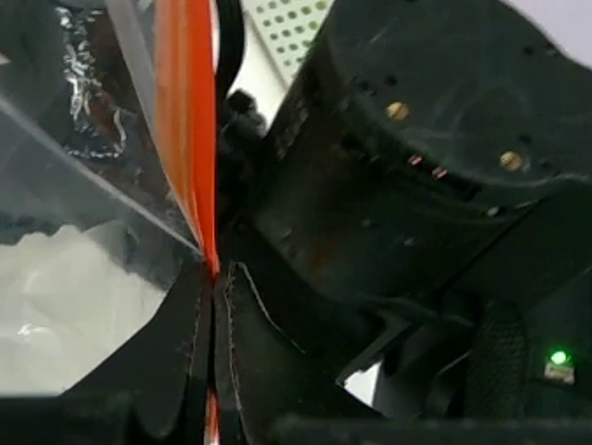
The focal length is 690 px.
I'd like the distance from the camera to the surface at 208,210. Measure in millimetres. 142 millimetres
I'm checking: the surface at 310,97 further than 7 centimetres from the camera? yes
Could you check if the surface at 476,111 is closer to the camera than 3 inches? no
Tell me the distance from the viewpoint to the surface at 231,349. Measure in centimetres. 9.8 centimetres
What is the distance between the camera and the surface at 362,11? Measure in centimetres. 12.9 centimetres
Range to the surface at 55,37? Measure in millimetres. 173 millimetres
